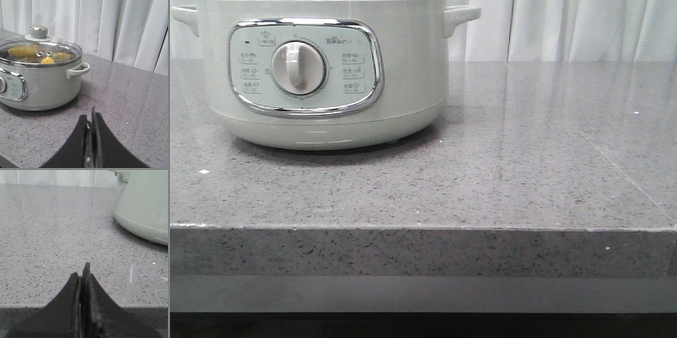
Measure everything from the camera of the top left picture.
(1) Estimate how far the grey knob located at (38, 31) lies from the pot located at (46, 88) in the physical scene. No need to be exact.
Solution: 6 in
(2) For this image, determine the depth of the grey knob located at (38, 31). No need to be exact.
Solution: 17 in
(3) Range to the surface at (46, 76)? No need to be exact.
Solution: 15 in
(4) For my depth test, please say which of the surface at (84, 153) and the pot located at (46, 88) is the farther object.
Solution: The pot located at (46, 88)
(5) Would you say the surface at (19, 150) or the surface at (160, 62) is farther from the camera?
Solution: The surface at (160, 62)
(6) Estimate the camera's range to the surface at (63, 37). No need to be exact.
Solution: 37 in
